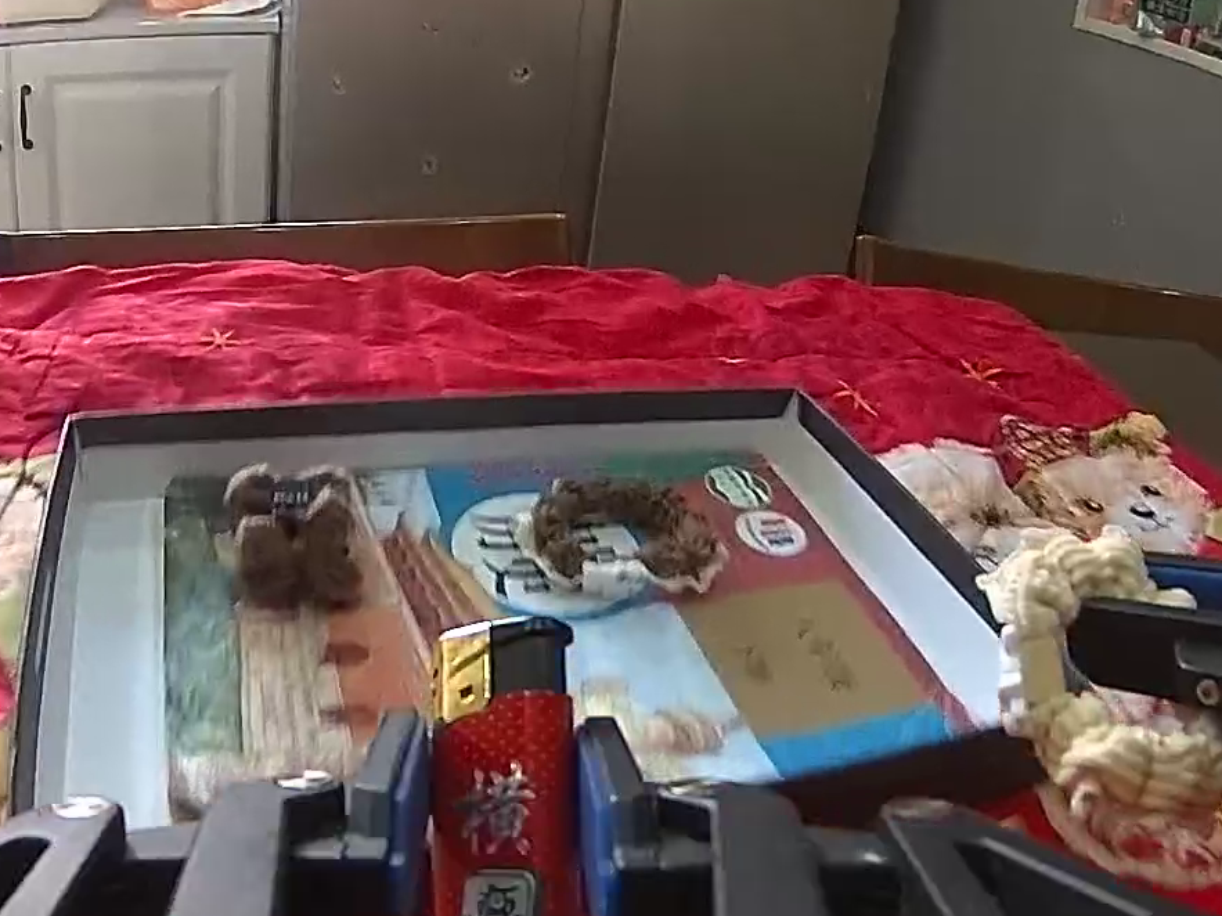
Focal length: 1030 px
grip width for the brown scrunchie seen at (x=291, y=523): 4 centimetres.
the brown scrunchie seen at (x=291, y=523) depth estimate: 34 centimetres.
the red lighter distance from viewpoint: 13 centimetres.
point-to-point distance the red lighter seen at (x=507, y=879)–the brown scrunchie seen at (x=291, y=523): 23 centimetres.
